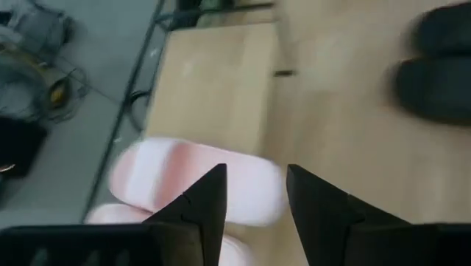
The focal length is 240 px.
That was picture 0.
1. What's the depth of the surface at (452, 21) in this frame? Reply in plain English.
14.0 inches from the camera.
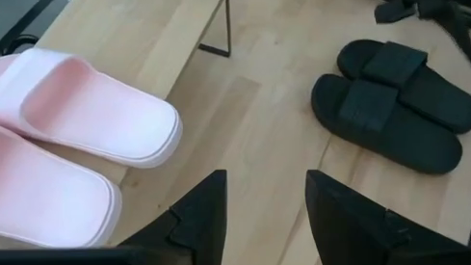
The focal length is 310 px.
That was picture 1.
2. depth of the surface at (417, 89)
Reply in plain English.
Roughly 19.1 inches from the viewpoint.
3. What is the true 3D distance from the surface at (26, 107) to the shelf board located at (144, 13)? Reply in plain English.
Straight line: 7.8 inches.
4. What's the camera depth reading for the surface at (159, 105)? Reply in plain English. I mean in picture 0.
I'd estimate 15.1 inches.
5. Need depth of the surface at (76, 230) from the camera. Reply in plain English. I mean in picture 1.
Roughly 11.0 inches from the viewpoint.
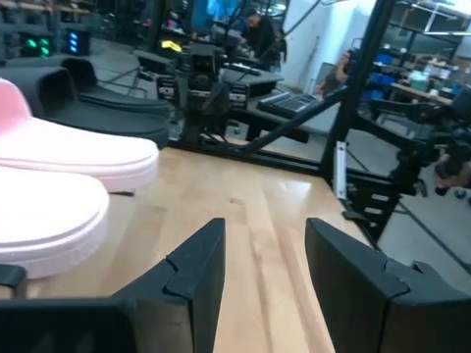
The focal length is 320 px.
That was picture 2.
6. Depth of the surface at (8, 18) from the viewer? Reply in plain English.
The surface at (8, 18) sits about 164.8 inches away.
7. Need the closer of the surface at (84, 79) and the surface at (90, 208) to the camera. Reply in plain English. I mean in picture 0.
the surface at (90, 208)
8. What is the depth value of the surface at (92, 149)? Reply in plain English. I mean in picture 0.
I'd say 72.2 inches.
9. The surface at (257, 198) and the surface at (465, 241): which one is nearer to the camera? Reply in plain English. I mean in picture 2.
Pretty sure it's the surface at (257, 198).
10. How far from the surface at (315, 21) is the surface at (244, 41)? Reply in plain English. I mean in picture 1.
It comes to 5.7 inches.
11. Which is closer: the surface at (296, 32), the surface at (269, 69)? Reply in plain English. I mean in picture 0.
That's the surface at (269, 69).
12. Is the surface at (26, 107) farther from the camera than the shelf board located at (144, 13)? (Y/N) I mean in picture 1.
N
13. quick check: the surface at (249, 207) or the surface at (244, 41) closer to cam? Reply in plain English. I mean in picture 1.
The surface at (249, 207) is closer to the camera.
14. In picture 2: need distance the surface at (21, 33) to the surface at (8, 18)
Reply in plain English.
Roughly 8.2 inches in a straight line.
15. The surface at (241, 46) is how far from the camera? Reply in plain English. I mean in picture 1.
About 22.7 inches from the camera.
